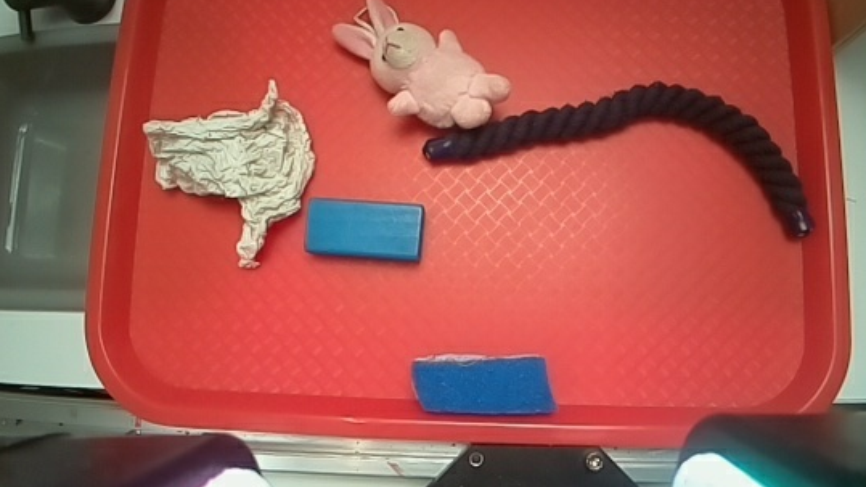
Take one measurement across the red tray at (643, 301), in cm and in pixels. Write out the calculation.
Real size ≈ 42.5 cm
Edge pixels: (103, 164), (842, 183)
Size in pixels = √((842 − 103)² + (183 − 164)²) = 739 px
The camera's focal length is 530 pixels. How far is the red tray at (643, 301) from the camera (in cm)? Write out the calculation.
Distance from the camera = focal length × real size ÷ size in pixels = 530 × 42.5 ÷ 739 = 30.5 cm
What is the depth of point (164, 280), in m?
0.307
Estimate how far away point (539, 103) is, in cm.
30.7
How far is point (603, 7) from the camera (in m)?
0.311
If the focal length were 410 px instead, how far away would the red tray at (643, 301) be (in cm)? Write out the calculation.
Distance from the camera = focal length × real size ÷ size in pixels = 410 × 42.5 ÷ 739 = 23.6 cm
